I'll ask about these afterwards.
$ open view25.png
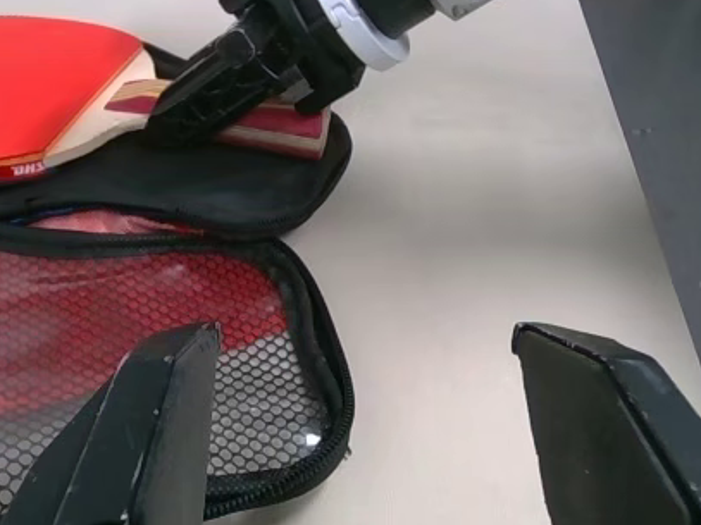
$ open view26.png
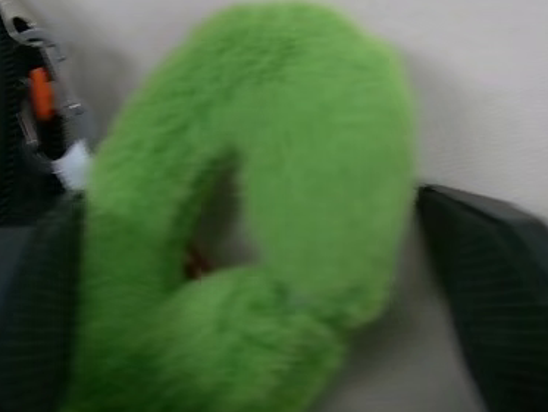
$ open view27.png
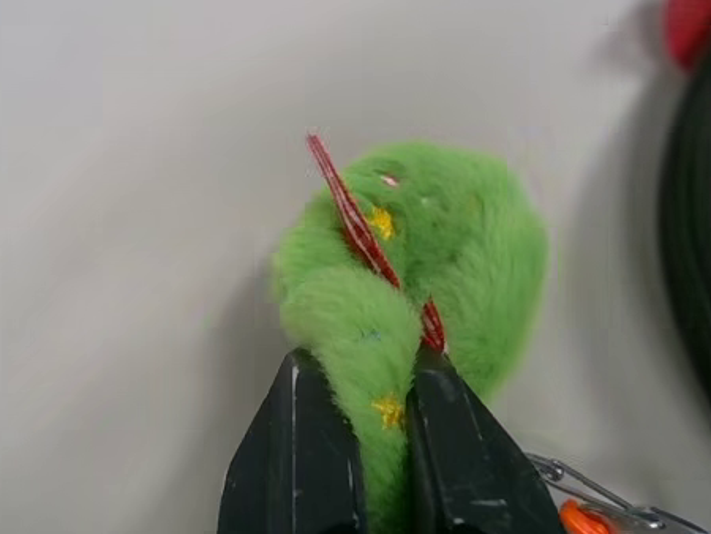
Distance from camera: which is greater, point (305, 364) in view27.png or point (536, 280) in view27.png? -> Point (536, 280) in view27.png.
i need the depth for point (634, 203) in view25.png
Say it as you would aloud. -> Two hundred ninety-nine millimetres.
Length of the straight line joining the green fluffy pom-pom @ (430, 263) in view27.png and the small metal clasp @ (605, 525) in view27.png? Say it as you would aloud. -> Fifty-two millimetres.
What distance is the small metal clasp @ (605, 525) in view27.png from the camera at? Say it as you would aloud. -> One hundred four millimetres.
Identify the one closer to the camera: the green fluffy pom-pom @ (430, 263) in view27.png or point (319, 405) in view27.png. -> Point (319, 405) in view27.png.
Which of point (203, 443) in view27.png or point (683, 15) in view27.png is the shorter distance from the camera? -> Point (203, 443) in view27.png.
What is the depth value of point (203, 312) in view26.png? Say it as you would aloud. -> Ninety millimetres.
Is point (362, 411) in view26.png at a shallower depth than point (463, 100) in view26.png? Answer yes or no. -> Yes.
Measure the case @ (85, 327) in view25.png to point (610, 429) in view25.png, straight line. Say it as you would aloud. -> One hundred eighty-nine millimetres.
